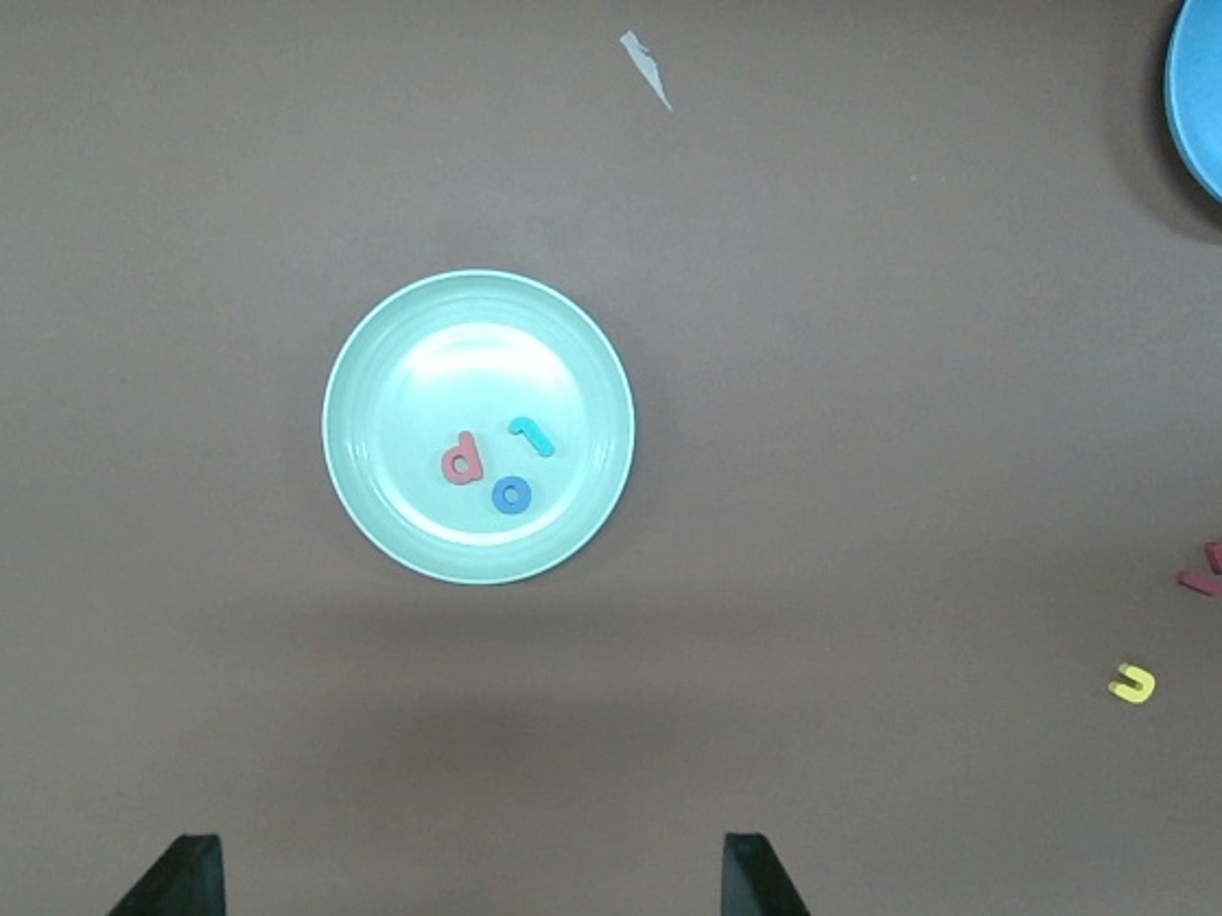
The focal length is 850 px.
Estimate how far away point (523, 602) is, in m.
0.573
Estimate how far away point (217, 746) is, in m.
0.587
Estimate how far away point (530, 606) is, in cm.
57.4
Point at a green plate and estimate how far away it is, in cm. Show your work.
Position in the image: (475, 403)
Opposite edges: (478, 272), (478, 582)
Size in the image = 582 - 272 = 310 px
Physical size ≈ 19.6 cm
Depth = focal length * physical size / size in the image = 850 * 19.6 / 310 = 53.7 cm
